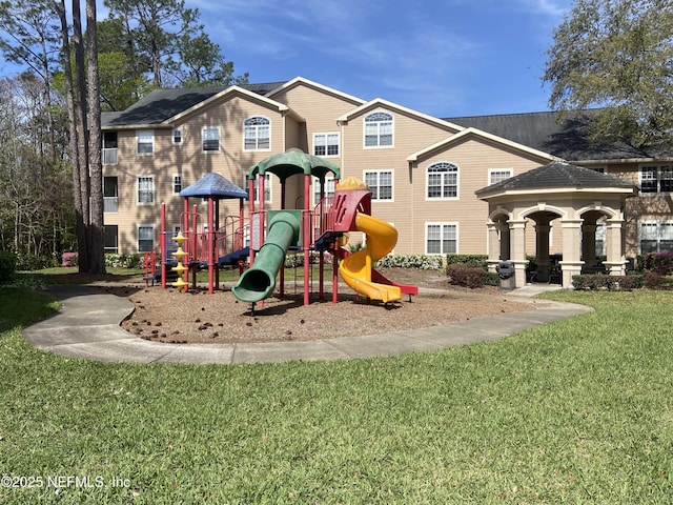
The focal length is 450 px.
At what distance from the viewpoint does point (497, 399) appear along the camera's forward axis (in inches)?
185

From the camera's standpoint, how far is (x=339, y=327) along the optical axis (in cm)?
874

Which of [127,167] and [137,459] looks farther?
[127,167]

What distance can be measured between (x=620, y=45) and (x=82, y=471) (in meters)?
27.0

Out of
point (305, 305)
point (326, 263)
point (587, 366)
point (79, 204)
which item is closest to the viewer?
point (587, 366)

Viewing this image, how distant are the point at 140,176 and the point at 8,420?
90.7 ft

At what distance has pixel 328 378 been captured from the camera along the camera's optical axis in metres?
5.38

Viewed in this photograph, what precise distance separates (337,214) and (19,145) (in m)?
28.6

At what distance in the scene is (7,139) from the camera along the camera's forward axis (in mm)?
30766

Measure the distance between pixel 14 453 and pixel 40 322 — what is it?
6.09m

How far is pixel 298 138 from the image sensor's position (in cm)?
2853

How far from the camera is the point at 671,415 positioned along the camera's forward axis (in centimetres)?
431

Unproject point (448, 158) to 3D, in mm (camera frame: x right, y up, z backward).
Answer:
(6337, 5325, -25219)

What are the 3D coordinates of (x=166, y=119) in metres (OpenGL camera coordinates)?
(-11.12, 8.71, -29.17)

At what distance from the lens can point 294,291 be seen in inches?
566

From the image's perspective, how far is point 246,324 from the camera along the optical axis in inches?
353

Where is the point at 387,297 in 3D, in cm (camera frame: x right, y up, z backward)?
(122, -107, -1069)

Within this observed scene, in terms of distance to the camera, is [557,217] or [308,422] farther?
[557,217]

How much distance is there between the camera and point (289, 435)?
380 cm

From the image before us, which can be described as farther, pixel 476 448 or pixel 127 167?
pixel 127 167

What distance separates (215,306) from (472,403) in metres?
7.98

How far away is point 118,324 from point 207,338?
207cm

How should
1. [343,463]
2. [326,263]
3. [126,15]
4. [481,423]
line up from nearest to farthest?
[343,463] → [481,423] → [326,263] → [126,15]
